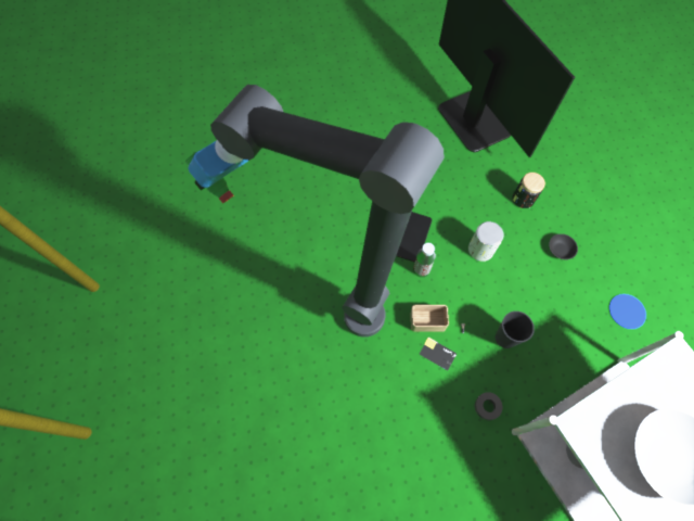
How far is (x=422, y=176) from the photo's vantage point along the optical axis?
2.073ft

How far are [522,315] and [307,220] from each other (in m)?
0.66

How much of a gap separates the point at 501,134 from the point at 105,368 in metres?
1.34

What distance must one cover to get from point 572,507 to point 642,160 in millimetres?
1088

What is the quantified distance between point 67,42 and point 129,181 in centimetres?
64.0

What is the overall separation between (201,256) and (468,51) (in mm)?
995

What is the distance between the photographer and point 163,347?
4.272 feet

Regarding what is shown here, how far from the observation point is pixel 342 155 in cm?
68.4

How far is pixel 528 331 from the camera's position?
1.22 meters

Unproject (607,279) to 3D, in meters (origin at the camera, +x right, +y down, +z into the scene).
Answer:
(0.752, 0.054, 1.368)

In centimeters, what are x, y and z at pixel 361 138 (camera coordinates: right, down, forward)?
(2.1, -16.8, 67.6)

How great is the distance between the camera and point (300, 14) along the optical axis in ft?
5.93

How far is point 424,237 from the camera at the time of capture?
55.89 inches

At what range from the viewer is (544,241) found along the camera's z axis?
1420 millimetres

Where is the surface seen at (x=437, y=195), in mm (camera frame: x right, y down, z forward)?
(279, -198, 1487)

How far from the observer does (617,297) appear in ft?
4.40

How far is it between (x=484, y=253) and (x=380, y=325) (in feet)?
1.17

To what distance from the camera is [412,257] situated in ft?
4.57
